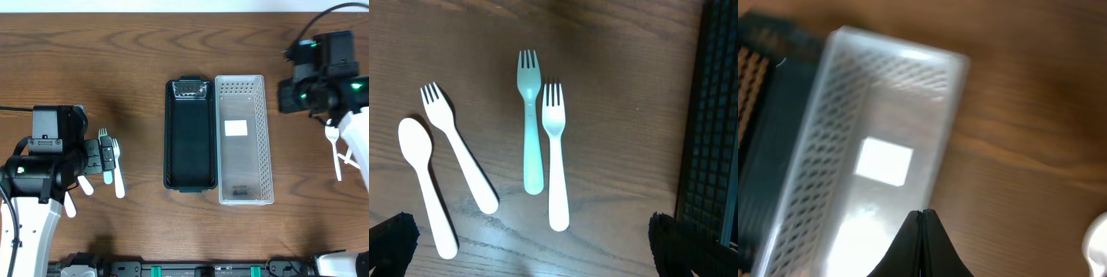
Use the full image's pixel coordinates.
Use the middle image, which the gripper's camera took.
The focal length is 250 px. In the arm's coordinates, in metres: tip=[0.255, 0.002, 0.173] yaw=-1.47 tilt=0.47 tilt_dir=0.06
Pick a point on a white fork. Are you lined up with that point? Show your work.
White fork: at (556, 161)
Going straight down, the gripper lands at: (524, 172)
Gap right in the image ≈ 0.034 m
Gap up in the image ≈ 0.013 m
Image right, in the arm's axes = (cos(yaw), sin(yaw)) = (cos(-1.47), sin(-1.47)) = (0.101, -0.995)
Image up, in the arm's axes = (-sin(yaw), cos(yaw)) = (0.995, 0.101)
Move = gap right × image right + gap up × image up = 0.034 × (0.101, -0.995) + 0.013 × (0.995, 0.101) = (0.016, -0.033) m
Target = tip + move = (0.255, 0.002) + (0.016, -0.033) = (0.271, -0.031) m
Length of the move = √(0.016² + (-0.033)²) = 0.037 m
Lined up (within 0.02 m)? 0.037 ≥ 0.02, so no
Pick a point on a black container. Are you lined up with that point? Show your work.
Black container: at (727, 115)
Going straight down, the gripper lands at: (524, 172)
Gap right in the image ≈ 0.179 m
Gap up in the image ≈ 0.059 m
Image right, in the arm's axes = (cos(yaw), sin(yaw)) = (cos(-1.47), sin(-1.47)) = (0.101, -0.995)
Image up, in the arm's axes = (-sin(yaw), cos(yaw)) = (0.995, 0.101)
Move = gap right × image right + gap up × image up = 0.179 × (0.101, -0.995) + 0.059 × (0.995, 0.101) = (0.077, -0.172) m
Target = tip + move = (0.255, 0.002) + (0.077, -0.172) = (0.332, -0.170) m
Length of the move = √(0.077² + (-0.172)²) = 0.188 m
Lined up (within 0.02 m)? 0.188 ≥ 0.02, so no
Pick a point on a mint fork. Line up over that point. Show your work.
Mint fork: at (528, 131)
Going straight down, the gripper lands at: (524, 172)
Gap right in the image ≈ 0.004 m
Gap up in the image ≈ 0.045 m
Image right, in the arm's axes = (cos(yaw), sin(yaw)) = (cos(-1.47), sin(-1.47)) = (0.101, -0.995)
Image up, in the arm's axes = (-sin(yaw), cos(yaw)) = (0.995, 0.101)
Move = gap right × image right + gap up × image up = 0.004 × (0.101, -0.995) + 0.045 × (0.995, 0.101) = (0.045, 0.001) m
Target = tip + move = (0.255, 0.002) + (0.045, 0.001) = (0.300, 0.003) m
Length of the move = √(0.045² + 0.001²) = 0.045 m
Lined up before the move (within 0.02 m)? 0.045 ≥ 0.02, so no
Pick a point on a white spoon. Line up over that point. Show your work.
White spoon: at (424, 188)
Going straight down, the gripper lands at: (524, 172)
Gap right in the image ≈ -0.111 m
Gap up in the image ≈ -0.020 m
Image right, in the arm's axes = (cos(yaw), sin(yaw)) = (cos(-1.47), sin(-1.47)) = (0.101, -0.995)
Image up, in the arm's axes = (-sin(yaw), cos(yaw)) = (0.995, 0.101)
Move = gap right × image right + gap up × image up = -0.111 × (0.101, -0.995) + (-0.020) × (0.995, 0.101) = (-0.031, 0.108) m
Target = tip + move = (0.255, 0.002) + (-0.031, 0.108) = (0.224, 0.110) m
Length of the move = √((-0.031)² + 0.108²) = 0.112 m
Lined up before the move (within 0.02 m)? 0.112 ≥ 0.02, so no
